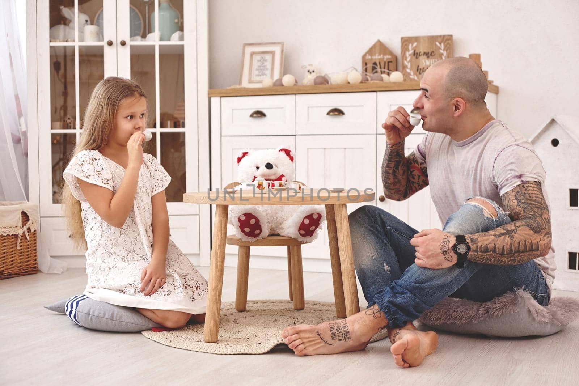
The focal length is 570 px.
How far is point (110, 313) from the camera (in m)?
1.716
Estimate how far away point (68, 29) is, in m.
2.988
